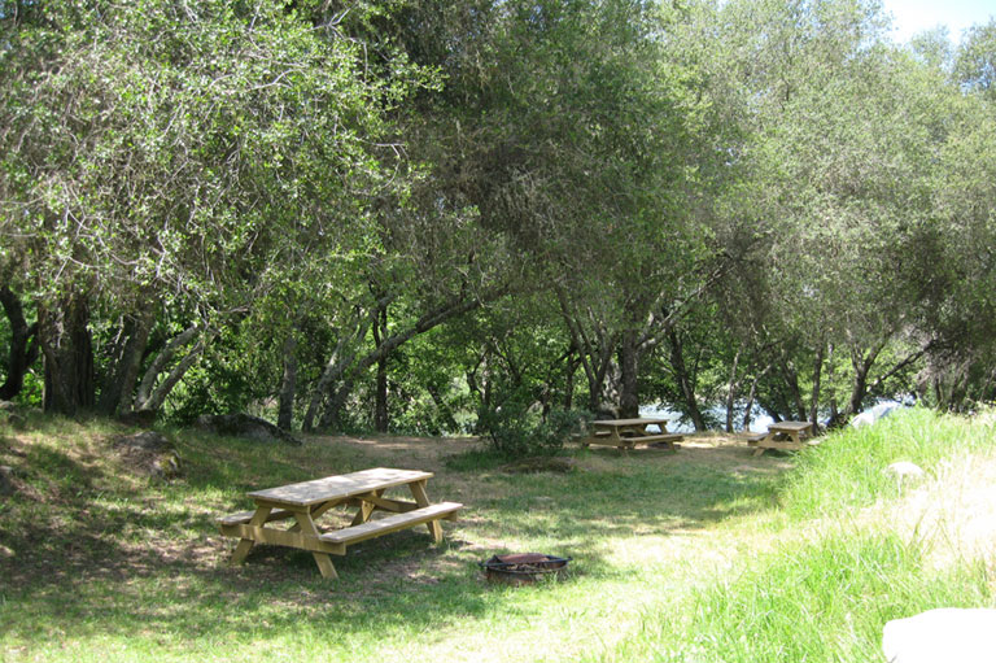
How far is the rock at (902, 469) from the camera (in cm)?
664.8
